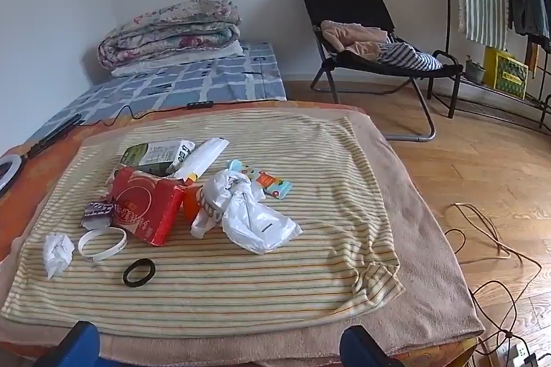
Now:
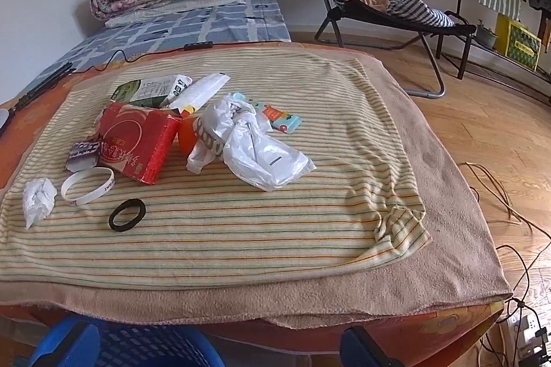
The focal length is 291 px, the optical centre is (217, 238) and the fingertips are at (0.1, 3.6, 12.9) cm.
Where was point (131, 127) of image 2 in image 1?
[141, 193]
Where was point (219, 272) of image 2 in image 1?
[218, 324]
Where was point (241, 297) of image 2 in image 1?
[237, 345]
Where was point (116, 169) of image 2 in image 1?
[128, 231]
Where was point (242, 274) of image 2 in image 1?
[238, 326]
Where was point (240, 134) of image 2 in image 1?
[236, 205]
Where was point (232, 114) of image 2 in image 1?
[230, 185]
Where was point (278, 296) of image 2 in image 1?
[267, 344]
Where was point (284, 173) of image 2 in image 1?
[274, 238]
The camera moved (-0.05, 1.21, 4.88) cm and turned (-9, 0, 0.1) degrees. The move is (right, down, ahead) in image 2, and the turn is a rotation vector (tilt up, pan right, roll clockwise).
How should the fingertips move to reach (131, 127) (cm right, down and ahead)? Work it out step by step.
Match in image 1: (141, 193)
Lens distortion: too large to triangulate
Depth by eye: about 30.5 cm
Right of the camera: about -9.8 cm
Down from the camera: about -12.7 cm
From the fingertips = (right, down, depth) - fingertips = (-9.8, -12.7, 30.5) - (0.1, 3.6, 12.9) = (-9.9, -16.3, 17.6) cm
Between the fingers? no
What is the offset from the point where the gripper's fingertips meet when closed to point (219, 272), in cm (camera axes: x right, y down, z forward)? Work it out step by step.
Match in image 1: (218, 324)
Lens distortion: small
Without the rotation = (218, 324) rotated by (9, 0, -0.1) degrees = (218, 276)
Shift in y = 276 - 272 = 4 px, too small to triangulate
Depth by eye: about 23.8 cm
Right of the camera = (x - centre x) * depth / focal length = (219 - 217) * 23.8 / 291 = 0.2 cm
Down from the camera = (y - centre y) * depth / focal length = (272 - 238) * 23.8 / 291 = 2.8 cm
From the fingertips = (right, down, depth) - fingertips = (0.2, 2.8, 23.8) - (0.1, 3.6, 12.9) = (0.1, -0.8, 10.9) cm
Between the fingers? no
